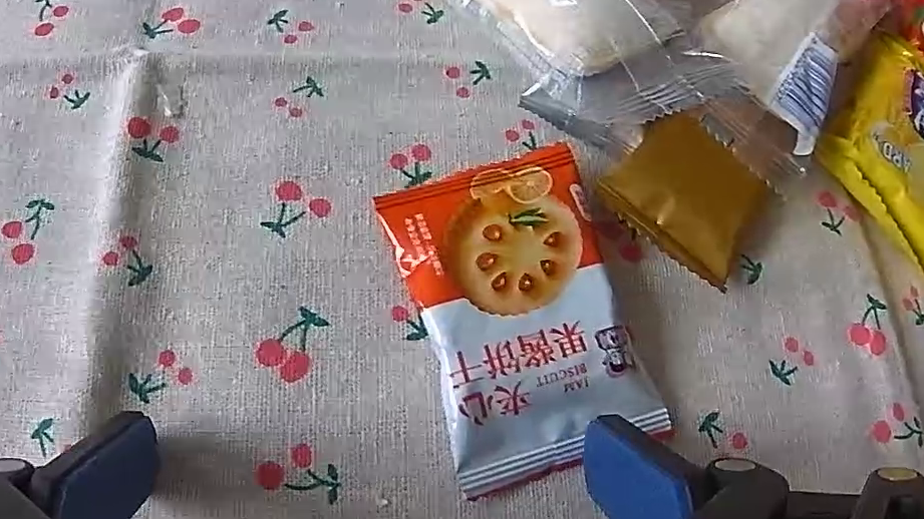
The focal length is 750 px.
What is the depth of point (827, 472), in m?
0.151
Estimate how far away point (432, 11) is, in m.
0.212
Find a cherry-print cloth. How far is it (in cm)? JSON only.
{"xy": [44, 133], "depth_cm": 18.8}
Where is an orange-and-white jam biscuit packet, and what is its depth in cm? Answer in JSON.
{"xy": [496, 251], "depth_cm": 16.3}
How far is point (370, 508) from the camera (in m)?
0.149
